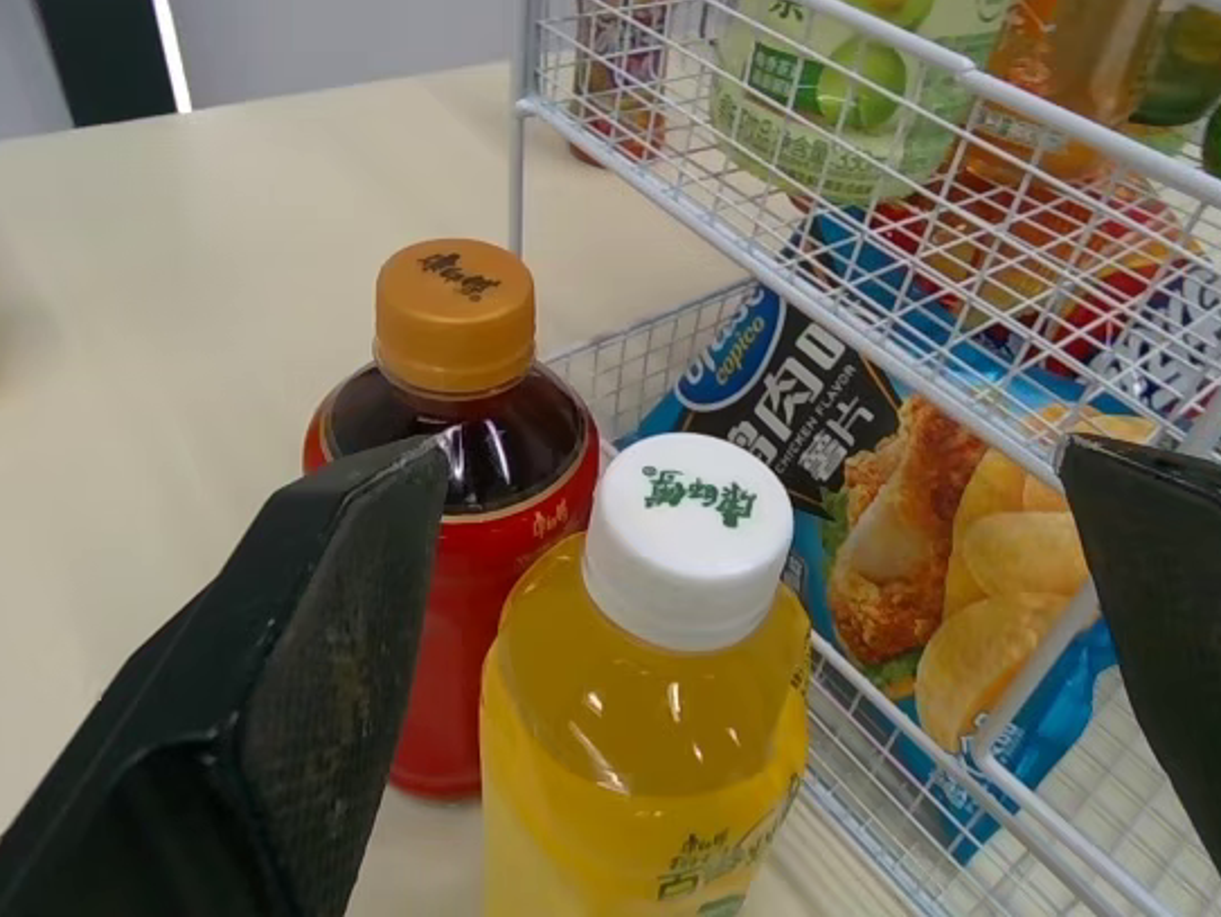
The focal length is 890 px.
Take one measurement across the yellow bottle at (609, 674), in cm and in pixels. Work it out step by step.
Physical size: about 5.5 cm
Opposite edges: (483, 674), (807, 674)
Size in pixels = 807 - 483 = 324 px
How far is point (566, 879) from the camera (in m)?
0.148
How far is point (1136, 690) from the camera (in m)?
0.085
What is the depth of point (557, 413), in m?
0.188
